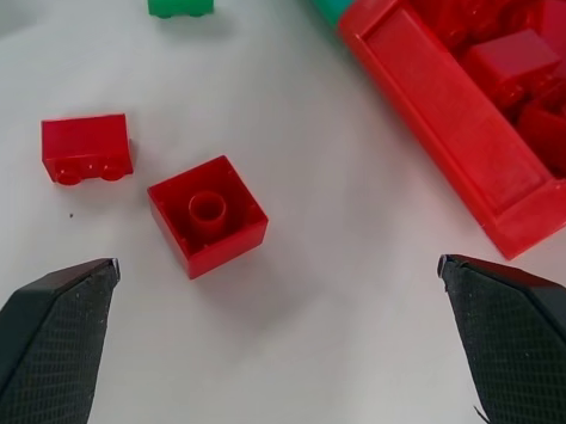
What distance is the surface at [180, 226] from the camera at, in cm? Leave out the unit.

17.3

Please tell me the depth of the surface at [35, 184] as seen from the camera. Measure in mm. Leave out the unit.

188

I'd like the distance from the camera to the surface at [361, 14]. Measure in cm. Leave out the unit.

20.0

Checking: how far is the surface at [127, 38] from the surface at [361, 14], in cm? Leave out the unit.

11.2

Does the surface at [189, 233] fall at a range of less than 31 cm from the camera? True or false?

True.

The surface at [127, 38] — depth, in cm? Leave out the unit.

22.9

